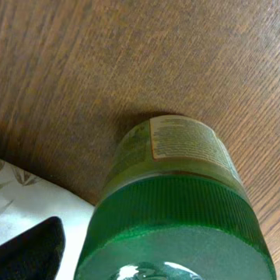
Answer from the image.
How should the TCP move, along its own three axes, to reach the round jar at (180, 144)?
0.2 cm to the right, 2.4 cm up, 2.6 cm forward
